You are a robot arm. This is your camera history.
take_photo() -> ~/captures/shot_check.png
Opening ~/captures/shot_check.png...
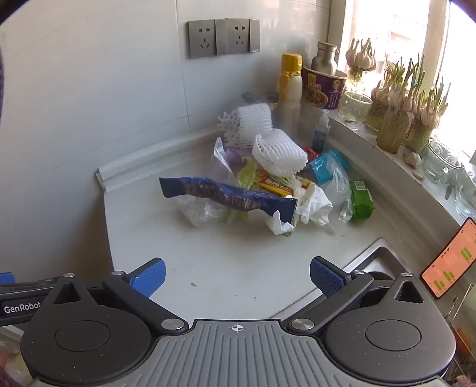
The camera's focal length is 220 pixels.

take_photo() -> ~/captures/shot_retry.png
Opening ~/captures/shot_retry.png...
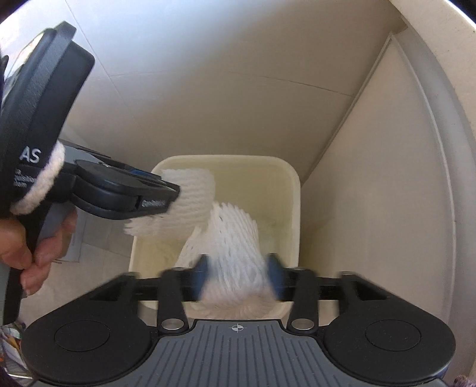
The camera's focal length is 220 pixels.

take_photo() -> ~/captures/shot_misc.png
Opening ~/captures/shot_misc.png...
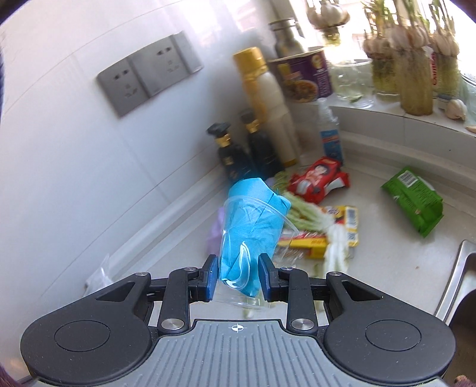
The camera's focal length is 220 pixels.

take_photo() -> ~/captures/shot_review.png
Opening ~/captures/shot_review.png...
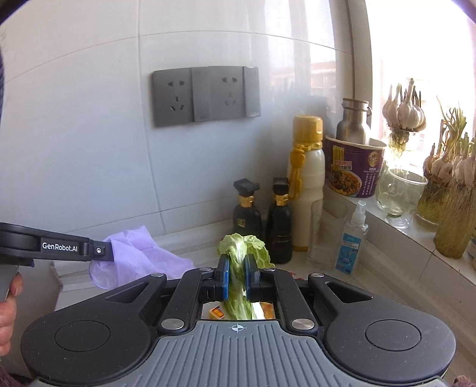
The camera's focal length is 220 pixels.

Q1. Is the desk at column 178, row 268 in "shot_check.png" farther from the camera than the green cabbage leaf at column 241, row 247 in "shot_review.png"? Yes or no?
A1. yes

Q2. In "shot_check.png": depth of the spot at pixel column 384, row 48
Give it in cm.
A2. approx. 37.3 cm

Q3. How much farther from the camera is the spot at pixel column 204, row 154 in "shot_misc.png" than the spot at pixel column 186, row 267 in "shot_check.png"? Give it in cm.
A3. 8.4 cm

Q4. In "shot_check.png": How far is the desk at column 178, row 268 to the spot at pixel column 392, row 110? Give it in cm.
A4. approx. 51.7 cm

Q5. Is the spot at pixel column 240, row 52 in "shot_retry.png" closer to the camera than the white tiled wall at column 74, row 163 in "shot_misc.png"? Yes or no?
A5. yes

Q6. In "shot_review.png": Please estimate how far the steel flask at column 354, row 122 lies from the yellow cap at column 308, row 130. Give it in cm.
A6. approx. 12.5 cm

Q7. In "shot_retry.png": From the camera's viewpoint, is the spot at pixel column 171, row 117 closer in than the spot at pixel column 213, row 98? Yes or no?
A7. no

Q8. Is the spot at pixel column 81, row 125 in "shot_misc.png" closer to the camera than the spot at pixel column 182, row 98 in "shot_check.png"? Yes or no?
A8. yes

